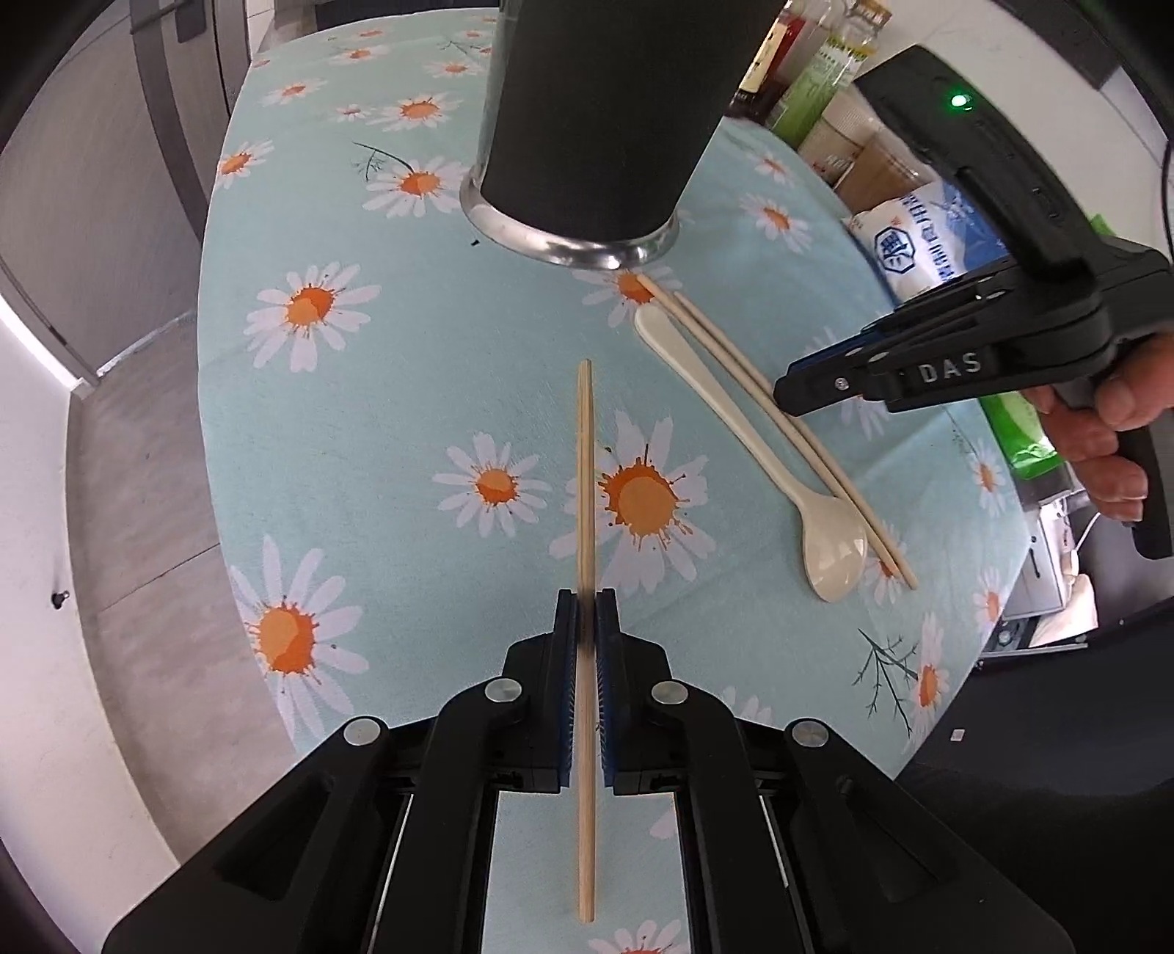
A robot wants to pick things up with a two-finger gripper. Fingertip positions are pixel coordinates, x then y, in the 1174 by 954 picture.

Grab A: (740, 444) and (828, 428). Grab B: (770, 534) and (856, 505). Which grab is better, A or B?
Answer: B

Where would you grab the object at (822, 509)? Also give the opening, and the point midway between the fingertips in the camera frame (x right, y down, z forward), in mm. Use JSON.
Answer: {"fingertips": [[755, 501], [870, 539]], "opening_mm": 71, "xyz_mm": [101, 14, 181]}

